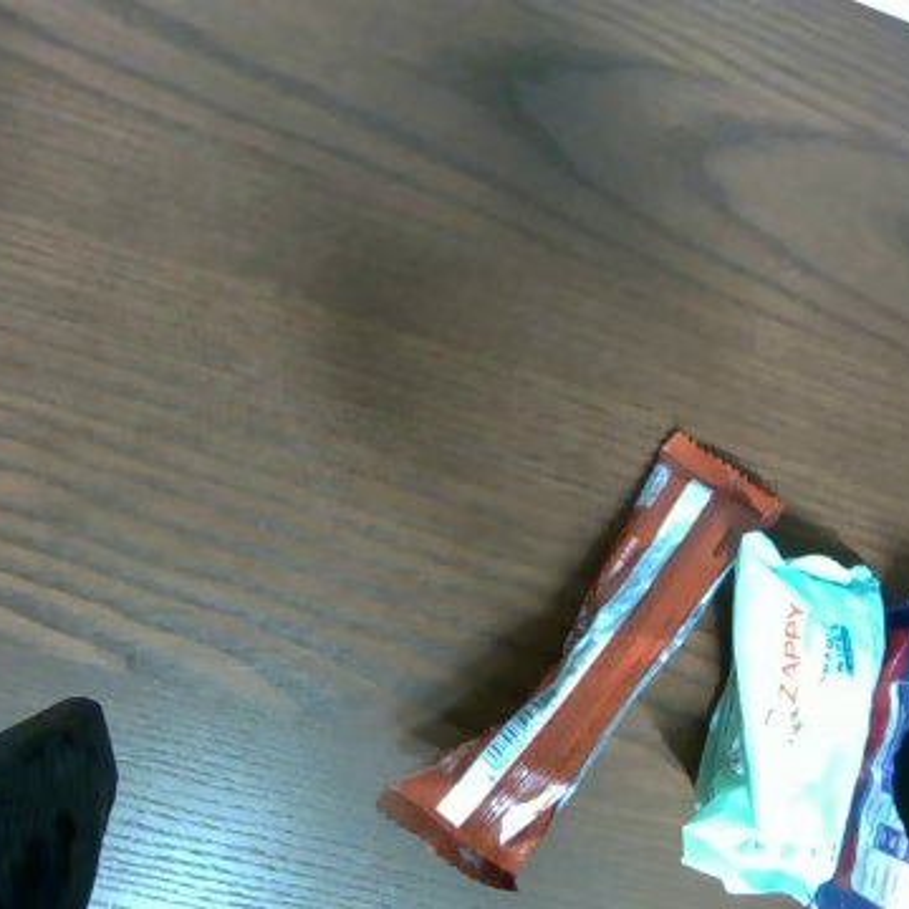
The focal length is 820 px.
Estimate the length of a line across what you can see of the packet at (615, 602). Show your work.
Real span ~ 17.1 cm
Opposite edges: (439, 852), (718, 459)
Span in the image = sqrt((718 - 439)**2 + (852 - 459)**2) = 482 px
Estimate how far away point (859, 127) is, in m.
0.359
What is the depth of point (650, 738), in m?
0.305
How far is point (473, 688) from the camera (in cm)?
29.5
